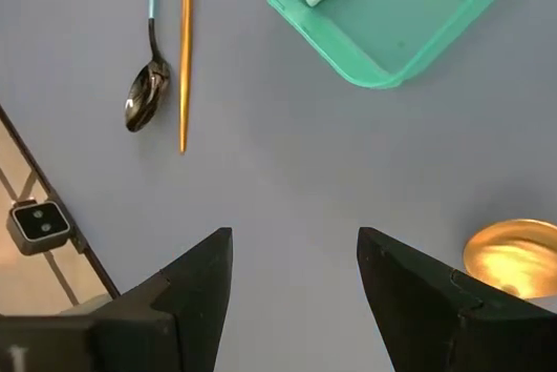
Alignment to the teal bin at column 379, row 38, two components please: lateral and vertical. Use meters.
0.052 m to the right, 0.066 m up
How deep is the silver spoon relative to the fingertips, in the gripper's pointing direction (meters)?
0.180 m
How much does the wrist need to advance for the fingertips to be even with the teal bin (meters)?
0.117 m
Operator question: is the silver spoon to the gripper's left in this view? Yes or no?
yes
